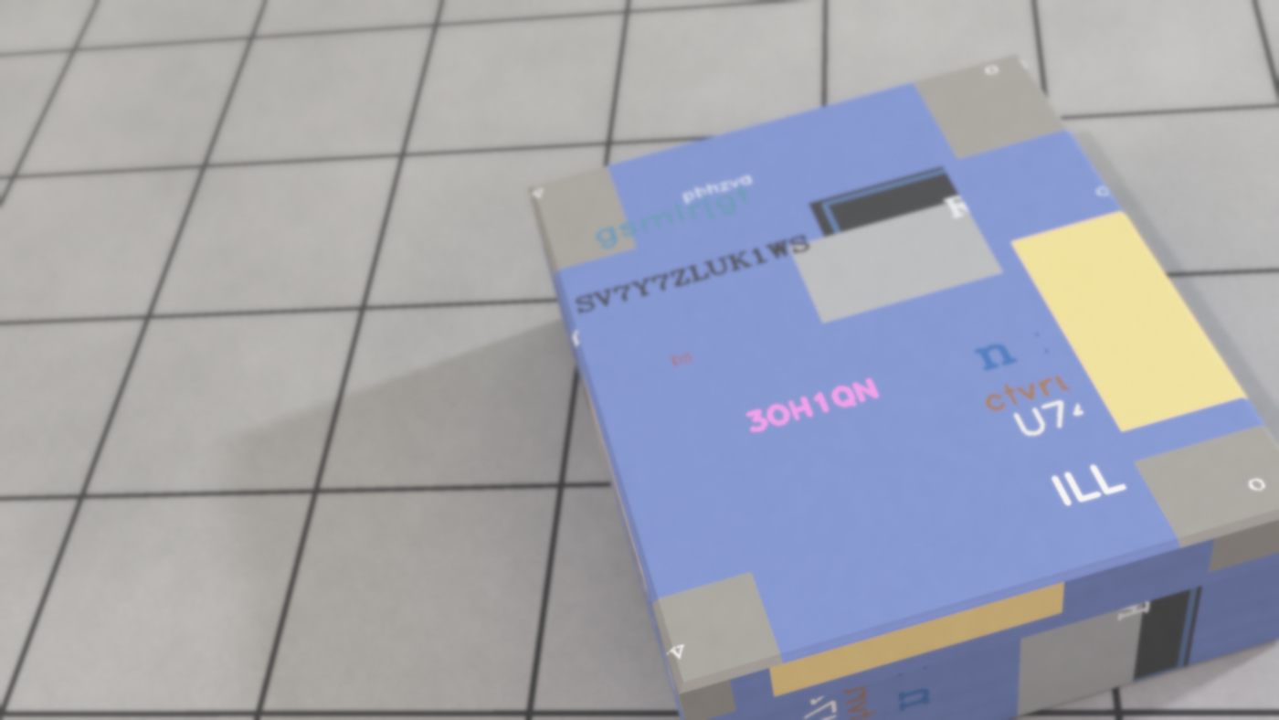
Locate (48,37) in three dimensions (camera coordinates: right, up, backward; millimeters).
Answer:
(-116, 63, -332)

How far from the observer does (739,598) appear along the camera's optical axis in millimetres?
189

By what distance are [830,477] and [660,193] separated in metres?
0.056

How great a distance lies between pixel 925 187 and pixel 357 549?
0.305ft

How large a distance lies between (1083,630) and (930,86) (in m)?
0.086

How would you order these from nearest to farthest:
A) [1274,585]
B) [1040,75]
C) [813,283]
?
[1274,585], [813,283], [1040,75]

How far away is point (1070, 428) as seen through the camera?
0.197 metres

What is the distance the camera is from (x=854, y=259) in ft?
0.724

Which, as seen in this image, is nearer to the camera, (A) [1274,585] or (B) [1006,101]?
(A) [1274,585]

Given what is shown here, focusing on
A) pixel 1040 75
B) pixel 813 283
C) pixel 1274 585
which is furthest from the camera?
pixel 1040 75

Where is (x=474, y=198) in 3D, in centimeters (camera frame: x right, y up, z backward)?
(-2.8, 2.7, -28.2)

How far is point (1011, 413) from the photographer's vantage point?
0.657 ft

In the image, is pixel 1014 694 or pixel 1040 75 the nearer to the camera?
pixel 1014 694

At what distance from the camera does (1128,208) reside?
0.259 metres

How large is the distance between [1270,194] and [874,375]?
87 millimetres

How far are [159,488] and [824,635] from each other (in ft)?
0.370

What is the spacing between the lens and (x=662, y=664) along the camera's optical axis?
21.7 centimetres

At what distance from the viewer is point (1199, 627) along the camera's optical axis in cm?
19.9

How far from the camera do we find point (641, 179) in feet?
0.778

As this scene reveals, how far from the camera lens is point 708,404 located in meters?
0.208

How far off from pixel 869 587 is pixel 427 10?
174 mm

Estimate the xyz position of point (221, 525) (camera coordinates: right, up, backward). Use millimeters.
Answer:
(-60, -24, -243)
